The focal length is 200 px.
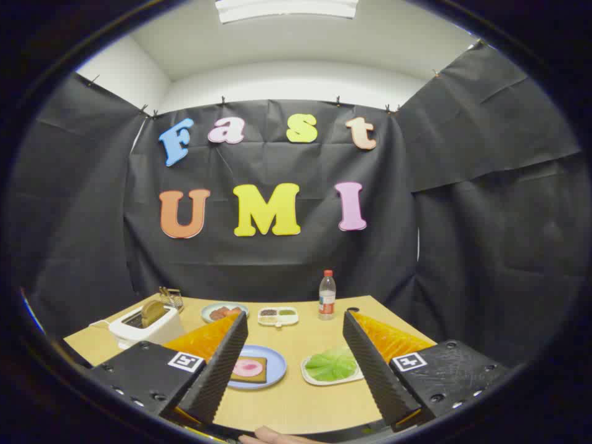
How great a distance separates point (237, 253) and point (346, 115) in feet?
4.069

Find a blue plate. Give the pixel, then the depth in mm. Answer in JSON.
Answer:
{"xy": [274, 372], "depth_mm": 345}

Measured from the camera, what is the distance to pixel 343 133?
1.136 meters

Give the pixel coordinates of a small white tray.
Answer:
[311, 377]

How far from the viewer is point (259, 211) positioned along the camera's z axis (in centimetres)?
106.5

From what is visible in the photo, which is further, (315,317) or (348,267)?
(348,267)

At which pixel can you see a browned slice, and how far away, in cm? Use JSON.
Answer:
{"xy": [152, 312], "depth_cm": 32.3}

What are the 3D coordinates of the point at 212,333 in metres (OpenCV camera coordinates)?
(-0.052, 0.077, 0.095)

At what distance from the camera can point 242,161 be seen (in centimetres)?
107.1

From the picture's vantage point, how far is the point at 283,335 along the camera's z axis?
57.6cm

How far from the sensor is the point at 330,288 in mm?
687

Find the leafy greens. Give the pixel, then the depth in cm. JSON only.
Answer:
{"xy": [332, 364], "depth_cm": 37.3}

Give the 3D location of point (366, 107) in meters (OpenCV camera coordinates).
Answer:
(0.510, -0.978, 1.164)

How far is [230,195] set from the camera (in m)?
1.056

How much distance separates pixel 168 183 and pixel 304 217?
0.866 meters

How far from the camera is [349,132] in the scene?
1140mm

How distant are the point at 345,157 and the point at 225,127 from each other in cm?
78.8

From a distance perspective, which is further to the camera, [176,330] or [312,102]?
[312,102]

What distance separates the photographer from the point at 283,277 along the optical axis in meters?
1.034

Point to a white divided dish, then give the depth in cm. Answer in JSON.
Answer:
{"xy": [277, 316], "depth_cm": 70.1}

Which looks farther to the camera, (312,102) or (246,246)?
(312,102)

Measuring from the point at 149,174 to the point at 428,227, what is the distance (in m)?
1.749

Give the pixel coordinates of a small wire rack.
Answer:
(171, 298)
